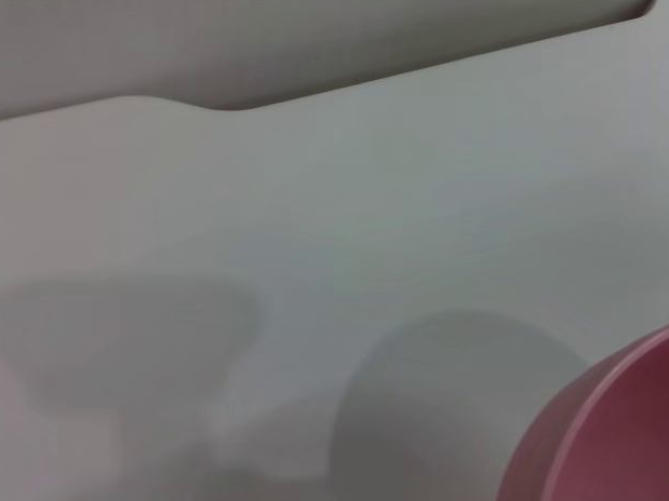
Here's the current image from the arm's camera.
Prompt: What's the camera depth reading for the surface at (x=522, y=64)? Round it. Spell it out.
Response: sixteen inches

Prompt: what is distance of the surface at (x=181, y=409) to the camera
Round it. Spell it out.
Response: ten inches

Prompt: Find the distance between the surface at (x=298, y=134) and the camera. Round it. Spell it out.
Response: thirteen inches

Prompt: The surface at (x=31, y=448) or the surface at (x=338, y=299): which one is nearer the camera?
Response: the surface at (x=31, y=448)

Prompt: Looking at this photo, what's the depth of the surface at (x=29, y=134)? Round it. Spell it out.
Response: twelve inches

Prompt: How far away from the viewer does the surface at (x=485, y=473) sit? Round it. Spell it out.
Response: eleven inches

Prompt: What's the as-the-crow-flies distance from the surface at (x=485, y=473) to the surface at (x=298, y=134)? Round it. Spell it out.
Response: seven inches

Prompt: Taking depth into account, what's the distance between the surface at (x=29, y=134) and the surface at (x=181, y=409)? Round it. Spell it out.
Response: six inches

